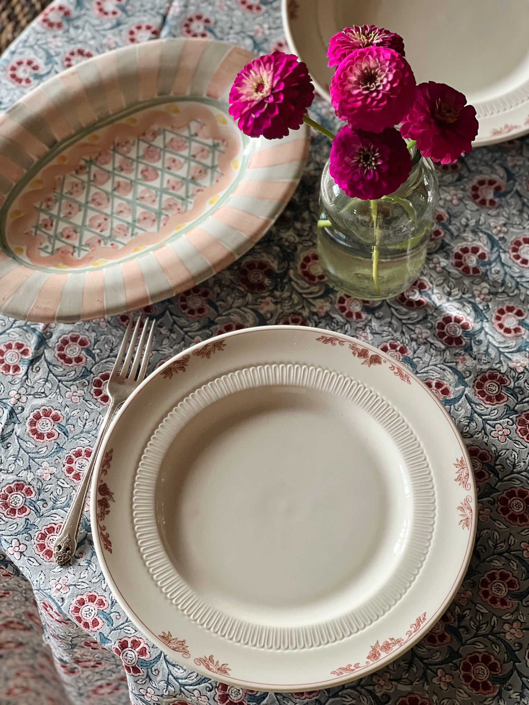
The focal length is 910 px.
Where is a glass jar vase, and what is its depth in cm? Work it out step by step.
Position in the image: (377, 233)
Edges: (331, 284), (433, 168)
Size in the image = √((433 − 331)² + (284 − 168)²) = 154 px
Physical size ≈ 10.9 cm
Distance from the camera = focal length × physical size ÷ size in the image = 910 × 10.9 ÷ 154 = 64.4 cm
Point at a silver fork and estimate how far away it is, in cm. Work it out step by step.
Position in the image: (116, 396)
Edges: (57, 563), (146, 322)
Size in the image = √((146 − 57)² + (563 − 322)²) = 257 px
Physical size ≈ 18.6 cm
Distance from the camera = focal length × physical size ÷ size in the image = 910 × 18.6 ÷ 257 = 65.9 cm
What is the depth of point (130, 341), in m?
0.68
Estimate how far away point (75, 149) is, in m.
0.75
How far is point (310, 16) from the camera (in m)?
0.74
